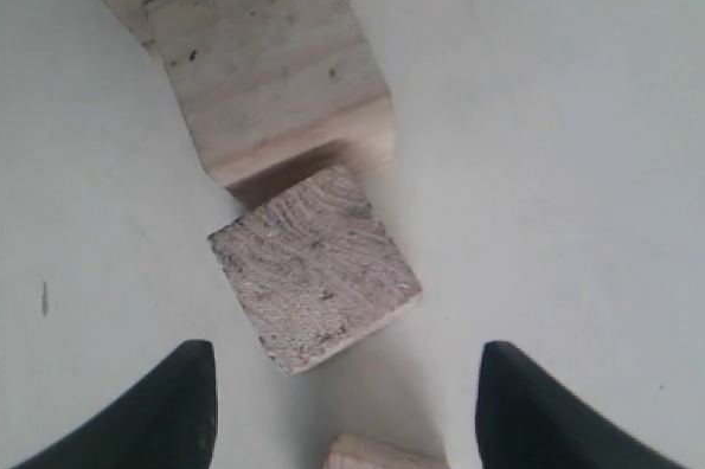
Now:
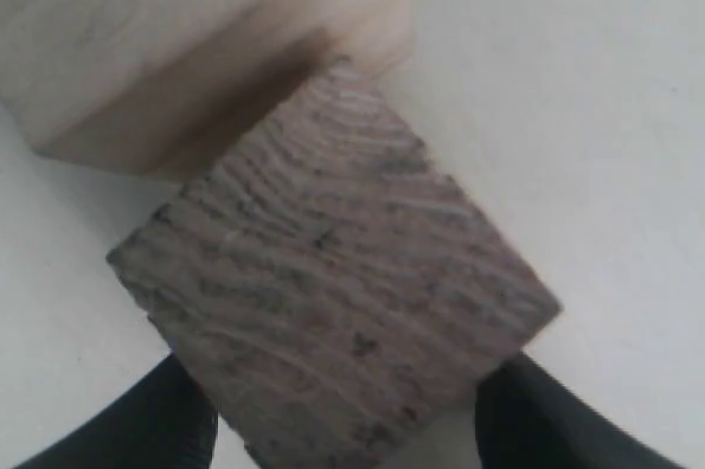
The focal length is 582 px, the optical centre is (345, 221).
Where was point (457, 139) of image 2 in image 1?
[409, 209]
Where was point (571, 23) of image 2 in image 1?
[481, 157]
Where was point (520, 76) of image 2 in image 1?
[450, 181]
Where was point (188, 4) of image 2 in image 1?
[288, 118]
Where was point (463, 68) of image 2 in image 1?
[419, 171]
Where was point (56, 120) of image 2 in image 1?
[218, 156]
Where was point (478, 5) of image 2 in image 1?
[432, 138]
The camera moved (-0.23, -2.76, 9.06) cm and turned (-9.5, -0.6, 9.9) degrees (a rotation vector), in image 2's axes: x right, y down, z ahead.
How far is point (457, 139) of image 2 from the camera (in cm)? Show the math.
In image 1: (409, 209)
Lens distortion: small
Without the rotation = (409, 209) rotated by (9.5, 0.6, -9.9) degrees = (405, 100)
Disparity in x = 405 - 457 = -52 px
Pixels from centre = 405 - 345 = 60 px
Depth = (focal length × move right - pixels from centre × move ahead) / disparity = (582 × (-0.23) - 60 × 9.06) / (-52) = (-133.86 - 543.6) / (-52) = -677.46 / (-52) = 13.0 cm
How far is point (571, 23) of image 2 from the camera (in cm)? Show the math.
In image 1: (481, 157)
Lens distortion: small
Without the rotation = (481, 157) rotated by (9.5, 0.6, -9.9) degrees = (470, 33)
Disparity in x = 470 - 571 = -101 px
Pixels from centre = 470 - 345 = 125 px
Depth = (focal length × move right - pixels from centre × move ahead) / disparity = (582 × (-0.23) - 125 × 9.06) / (-101) = (-133.86 - 1132.5) / (-101) = -1266.36 / (-101) = 12.5 cm
